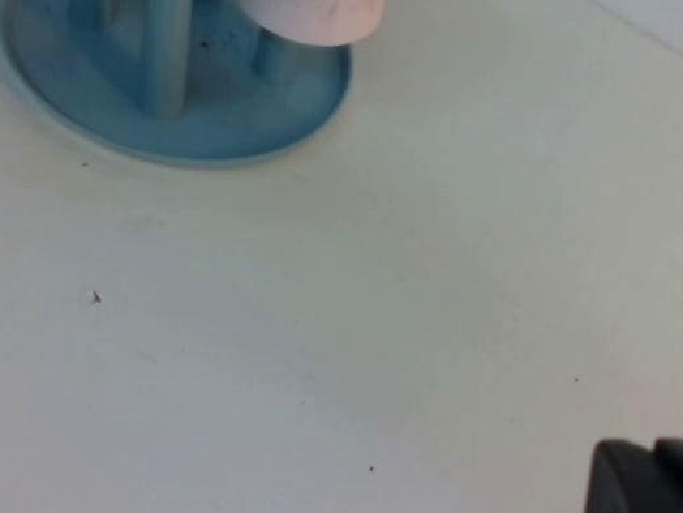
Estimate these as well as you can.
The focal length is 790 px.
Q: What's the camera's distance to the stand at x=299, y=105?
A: 44.2 centimeters
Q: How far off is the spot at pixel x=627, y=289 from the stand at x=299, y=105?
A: 20.7 centimeters
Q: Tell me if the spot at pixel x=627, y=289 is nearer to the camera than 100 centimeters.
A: Yes
